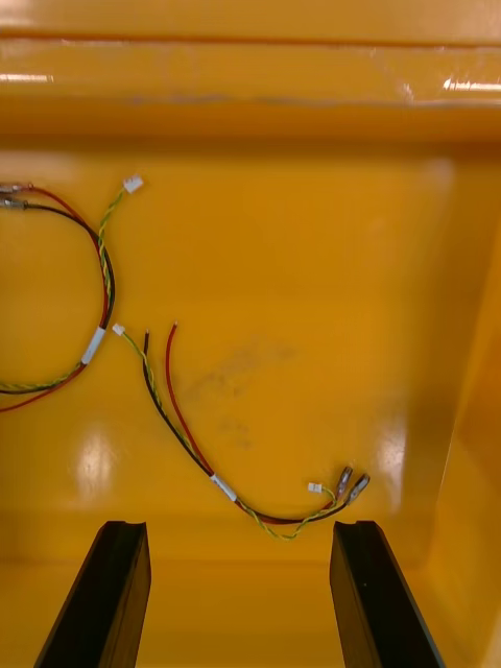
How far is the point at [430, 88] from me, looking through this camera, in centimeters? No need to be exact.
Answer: 13 centimeters.
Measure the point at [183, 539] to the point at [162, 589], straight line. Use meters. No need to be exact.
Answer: 0.03 meters.
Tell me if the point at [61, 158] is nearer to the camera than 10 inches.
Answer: Yes.
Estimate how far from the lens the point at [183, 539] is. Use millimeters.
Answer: 276 millimeters.
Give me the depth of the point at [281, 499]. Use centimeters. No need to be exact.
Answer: 26 centimeters.
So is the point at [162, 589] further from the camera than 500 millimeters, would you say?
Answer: No.
